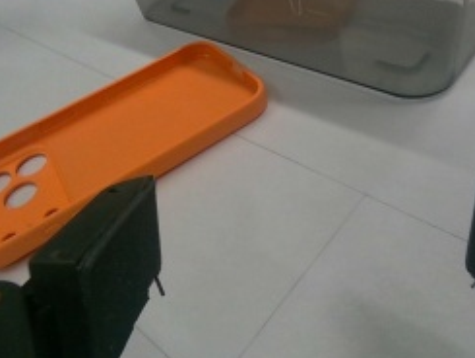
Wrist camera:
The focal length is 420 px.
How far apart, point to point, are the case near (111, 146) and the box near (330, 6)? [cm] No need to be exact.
13 cm.
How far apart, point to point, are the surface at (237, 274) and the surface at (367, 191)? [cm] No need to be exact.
6 cm.
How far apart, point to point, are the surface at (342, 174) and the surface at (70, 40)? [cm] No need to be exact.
24 cm.
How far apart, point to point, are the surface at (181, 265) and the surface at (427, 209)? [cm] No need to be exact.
10 cm.
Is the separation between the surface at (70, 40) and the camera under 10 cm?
No.
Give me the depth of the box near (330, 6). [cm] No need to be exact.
19 cm.
